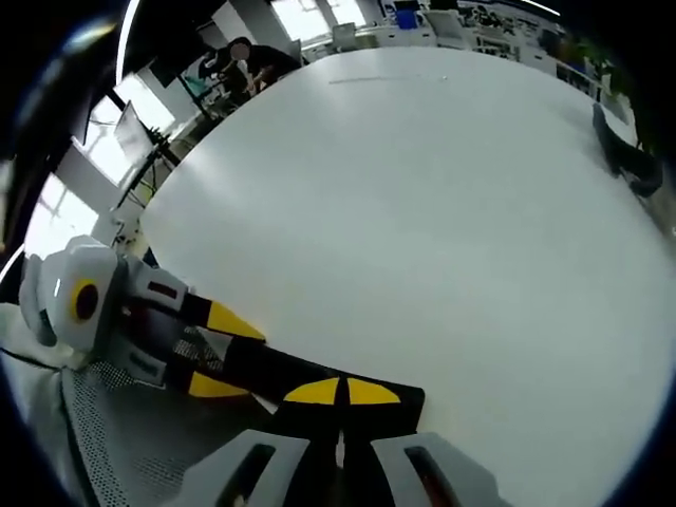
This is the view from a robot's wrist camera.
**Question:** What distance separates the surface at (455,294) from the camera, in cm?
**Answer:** 14.0 centimeters

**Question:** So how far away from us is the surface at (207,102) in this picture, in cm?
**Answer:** 129.1 centimeters

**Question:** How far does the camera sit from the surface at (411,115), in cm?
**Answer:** 24.8 centimeters

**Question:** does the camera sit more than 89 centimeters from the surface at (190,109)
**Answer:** yes

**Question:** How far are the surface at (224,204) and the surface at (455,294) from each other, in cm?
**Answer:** 31.8 centimeters

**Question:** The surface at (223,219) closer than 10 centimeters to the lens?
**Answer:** no

